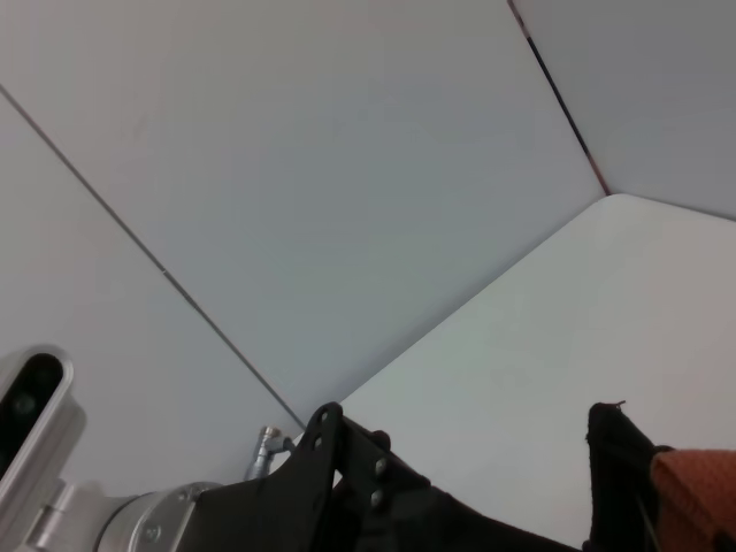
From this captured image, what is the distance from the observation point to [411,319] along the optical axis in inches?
28.99

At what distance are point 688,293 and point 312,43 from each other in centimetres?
37.9

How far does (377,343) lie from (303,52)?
30.0 cm

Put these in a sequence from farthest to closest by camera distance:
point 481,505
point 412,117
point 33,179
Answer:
point 412,117, point 33,179, point 481,505

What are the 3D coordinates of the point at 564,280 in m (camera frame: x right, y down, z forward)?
(0.174, 0.002, 0.646)

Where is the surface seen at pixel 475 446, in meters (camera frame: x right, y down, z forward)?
(0.076, 0.130, 0.535)

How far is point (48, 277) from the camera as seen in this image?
0.617 meters

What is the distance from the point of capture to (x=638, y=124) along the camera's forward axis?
2.034 feet

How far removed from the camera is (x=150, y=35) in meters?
0.582

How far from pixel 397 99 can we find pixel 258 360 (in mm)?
291

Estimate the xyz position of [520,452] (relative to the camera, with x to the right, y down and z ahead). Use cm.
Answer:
(10.4, 12.6, 50.3)

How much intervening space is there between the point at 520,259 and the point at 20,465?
0.567 m

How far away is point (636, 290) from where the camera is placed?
57.4 centimetres

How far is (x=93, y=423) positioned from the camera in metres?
0.666

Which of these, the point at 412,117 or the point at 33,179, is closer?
the point at 33,179

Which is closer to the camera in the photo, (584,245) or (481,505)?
(481,505)

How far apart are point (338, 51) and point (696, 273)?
1.176 ft

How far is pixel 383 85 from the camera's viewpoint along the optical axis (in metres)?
0.656

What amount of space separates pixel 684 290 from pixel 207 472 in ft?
1.595

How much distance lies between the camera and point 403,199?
696mm

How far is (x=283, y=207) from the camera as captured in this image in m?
0.662

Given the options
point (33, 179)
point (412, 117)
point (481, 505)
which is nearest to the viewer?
point (481, 505)

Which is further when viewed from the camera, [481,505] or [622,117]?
[622,117]
